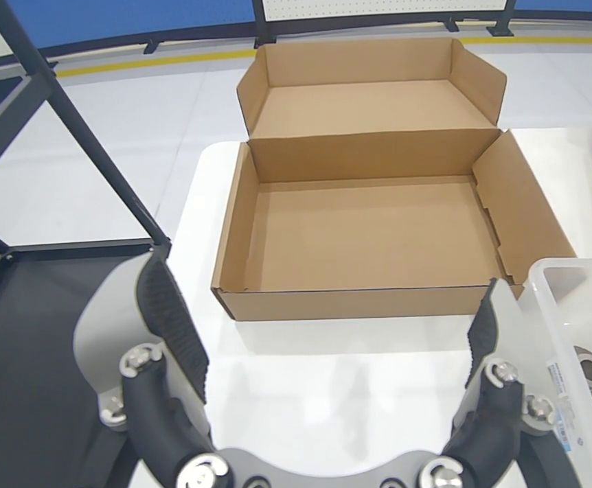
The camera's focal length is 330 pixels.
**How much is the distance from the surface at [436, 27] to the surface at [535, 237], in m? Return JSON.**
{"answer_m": 1.774}

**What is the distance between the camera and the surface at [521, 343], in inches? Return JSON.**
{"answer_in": 3.5}

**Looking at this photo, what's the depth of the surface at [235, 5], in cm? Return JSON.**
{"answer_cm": 150.4}

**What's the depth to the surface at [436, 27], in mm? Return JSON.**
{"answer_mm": 1640}

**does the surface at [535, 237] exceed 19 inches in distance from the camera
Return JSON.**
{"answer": false}

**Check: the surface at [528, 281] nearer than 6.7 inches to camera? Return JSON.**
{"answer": false}

